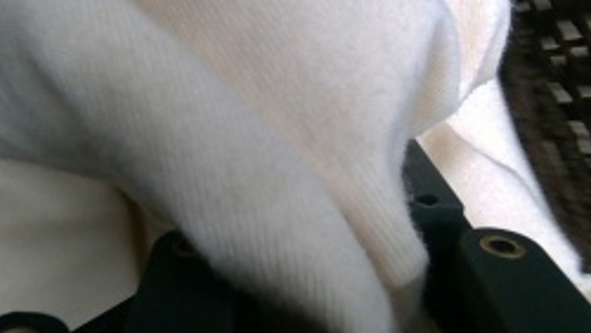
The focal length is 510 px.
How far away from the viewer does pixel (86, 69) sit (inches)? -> 2.6in
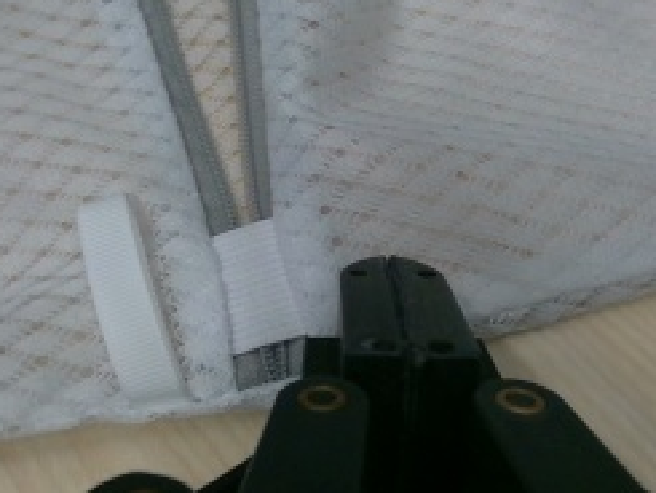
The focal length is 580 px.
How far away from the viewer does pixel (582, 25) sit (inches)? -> 5.6in
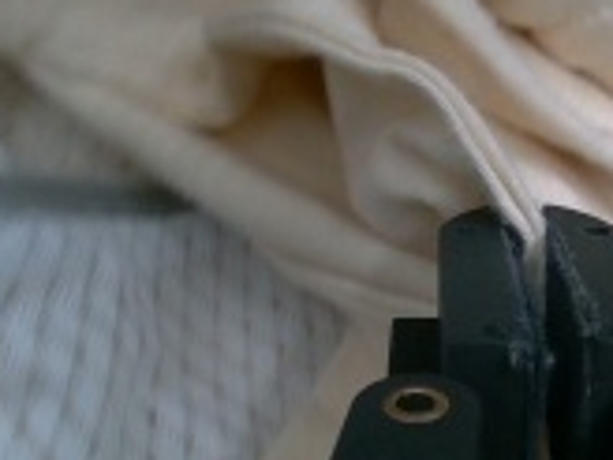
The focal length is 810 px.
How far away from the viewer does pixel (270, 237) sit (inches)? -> 5.6in
